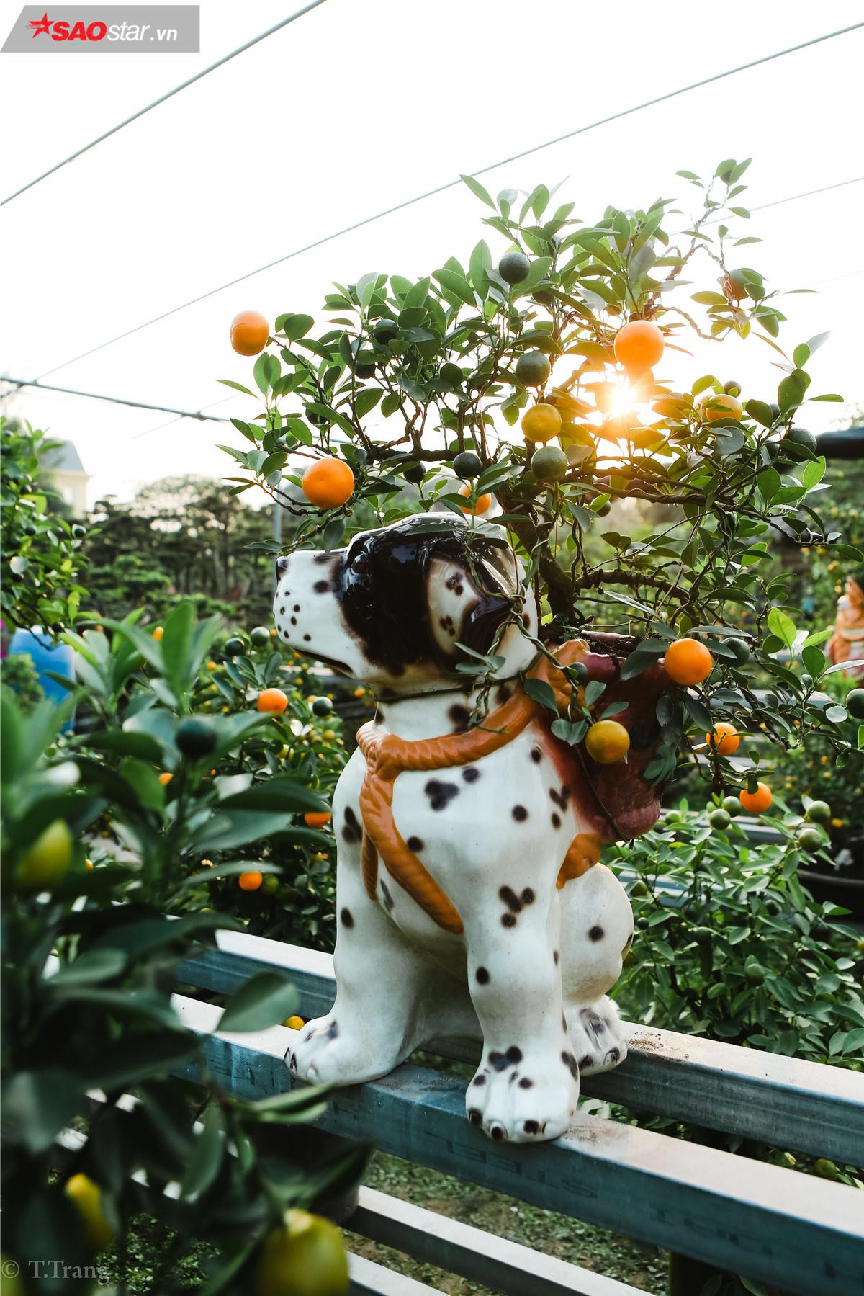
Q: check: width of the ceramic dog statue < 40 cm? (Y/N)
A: Y
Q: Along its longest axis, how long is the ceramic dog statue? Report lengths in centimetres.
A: about 49.0 cm
